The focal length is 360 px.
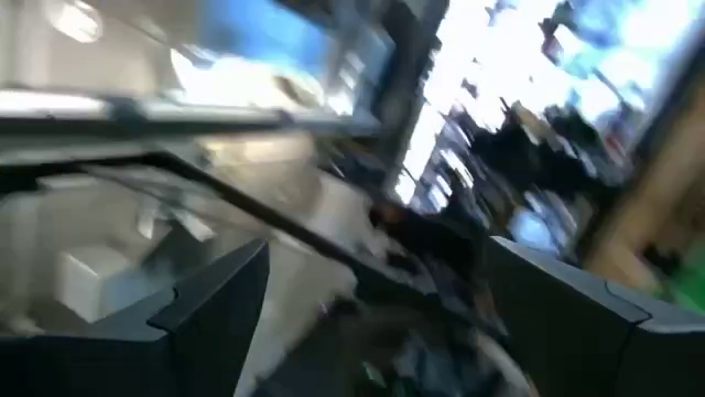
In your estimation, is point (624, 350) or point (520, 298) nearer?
point (624, 350)

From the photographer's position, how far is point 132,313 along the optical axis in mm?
63

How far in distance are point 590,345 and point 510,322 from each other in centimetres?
2.6

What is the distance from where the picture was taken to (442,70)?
70.6 centimetres

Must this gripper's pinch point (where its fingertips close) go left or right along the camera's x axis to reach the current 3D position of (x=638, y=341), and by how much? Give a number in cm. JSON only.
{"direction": "right", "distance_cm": 3.6}

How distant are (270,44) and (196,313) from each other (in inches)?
23.73

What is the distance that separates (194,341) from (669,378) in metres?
0.08

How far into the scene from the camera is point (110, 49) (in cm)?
40.5

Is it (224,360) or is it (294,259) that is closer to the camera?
(224,360)

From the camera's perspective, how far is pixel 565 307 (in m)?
0.07

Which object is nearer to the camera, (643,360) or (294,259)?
(643,360)

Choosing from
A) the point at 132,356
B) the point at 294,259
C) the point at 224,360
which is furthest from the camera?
the point at 294,259

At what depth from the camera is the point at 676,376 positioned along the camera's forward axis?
0.05 m

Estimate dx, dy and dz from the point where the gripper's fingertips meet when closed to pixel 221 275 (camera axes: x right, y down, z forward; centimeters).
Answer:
(-3.9, -0.2, -3.0)

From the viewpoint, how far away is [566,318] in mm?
72

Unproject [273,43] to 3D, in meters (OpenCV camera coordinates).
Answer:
(-0.129, -0.258, 0.592)

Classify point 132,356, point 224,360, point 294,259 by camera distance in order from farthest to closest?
point 294,259 > point 224,360 > point 132,356

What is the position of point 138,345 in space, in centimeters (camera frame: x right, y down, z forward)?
(-3.1, 2.1, 5.1)

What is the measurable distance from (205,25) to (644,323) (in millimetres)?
567

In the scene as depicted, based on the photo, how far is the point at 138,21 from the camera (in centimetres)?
42.2

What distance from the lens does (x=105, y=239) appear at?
48.8 cm

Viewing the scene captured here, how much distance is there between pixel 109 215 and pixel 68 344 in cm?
57.5

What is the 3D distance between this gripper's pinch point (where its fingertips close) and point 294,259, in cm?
53.9

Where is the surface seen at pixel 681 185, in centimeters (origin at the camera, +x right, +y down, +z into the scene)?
(37.2, -1.5, 40.0)

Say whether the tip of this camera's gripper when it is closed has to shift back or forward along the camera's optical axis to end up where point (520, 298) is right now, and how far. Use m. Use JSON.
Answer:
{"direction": "back", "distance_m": 0.022}

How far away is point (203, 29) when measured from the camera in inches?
19.38
